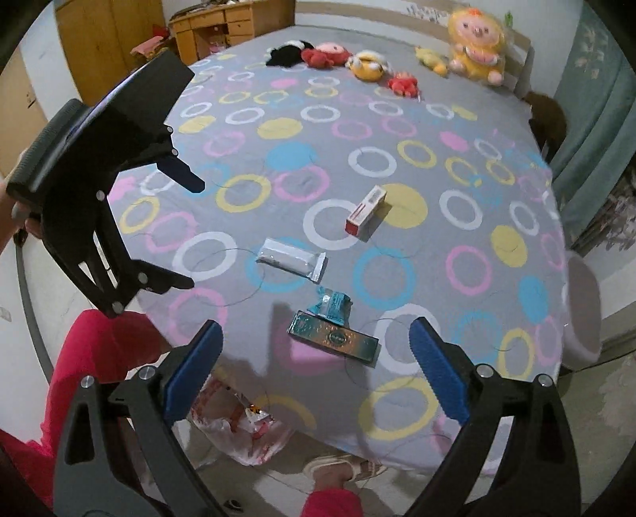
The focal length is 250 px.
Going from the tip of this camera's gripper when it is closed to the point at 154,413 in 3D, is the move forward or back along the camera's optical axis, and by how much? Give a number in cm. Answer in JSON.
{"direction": "back", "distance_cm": 8.0}

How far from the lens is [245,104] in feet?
2.059

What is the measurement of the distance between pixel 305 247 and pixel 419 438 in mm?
349

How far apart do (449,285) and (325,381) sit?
0.825ft

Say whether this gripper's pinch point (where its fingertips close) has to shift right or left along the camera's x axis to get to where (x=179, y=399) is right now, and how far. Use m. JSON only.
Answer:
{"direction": "left", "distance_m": 0.051}

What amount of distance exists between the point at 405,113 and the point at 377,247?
51.3 centimetres

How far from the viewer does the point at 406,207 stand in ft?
1.453

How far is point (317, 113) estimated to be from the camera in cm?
59.6

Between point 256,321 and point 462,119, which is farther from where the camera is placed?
point 462,119

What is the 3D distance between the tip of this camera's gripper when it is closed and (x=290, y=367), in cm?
21.3

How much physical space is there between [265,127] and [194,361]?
2.007 feet

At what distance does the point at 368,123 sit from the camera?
0.583 metres

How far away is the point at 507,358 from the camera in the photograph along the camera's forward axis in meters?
0.298

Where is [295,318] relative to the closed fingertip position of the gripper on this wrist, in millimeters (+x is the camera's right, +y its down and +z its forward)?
(-31, 48, 189)

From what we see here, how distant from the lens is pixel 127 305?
0.378ft

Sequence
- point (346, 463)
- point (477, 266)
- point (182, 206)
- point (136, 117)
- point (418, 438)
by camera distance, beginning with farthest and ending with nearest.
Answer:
1. point (346, 463)
2. point (182, 206)
3. point (477, 266)
4. point (418, 438)
5. point (136, 117)

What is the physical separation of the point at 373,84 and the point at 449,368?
0.955 meters

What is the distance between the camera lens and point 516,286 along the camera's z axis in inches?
14.25

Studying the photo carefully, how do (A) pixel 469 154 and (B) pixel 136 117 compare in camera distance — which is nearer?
(B) pixel 136 117

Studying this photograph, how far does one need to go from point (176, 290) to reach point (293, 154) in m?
0.366

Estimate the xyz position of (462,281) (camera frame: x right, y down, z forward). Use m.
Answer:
(0.249, 0.045, 0.370)

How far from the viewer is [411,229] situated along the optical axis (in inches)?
16.51

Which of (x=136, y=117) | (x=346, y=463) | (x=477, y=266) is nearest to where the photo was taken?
(x=136, y=117)

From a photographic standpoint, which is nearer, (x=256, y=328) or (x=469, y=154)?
(x=256, y=328)

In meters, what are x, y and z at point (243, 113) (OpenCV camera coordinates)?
(-0.216, -0.409, 0.599)

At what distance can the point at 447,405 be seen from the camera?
70 millimetres

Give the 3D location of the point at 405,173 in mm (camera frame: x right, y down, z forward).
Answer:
(188, -176, 488)
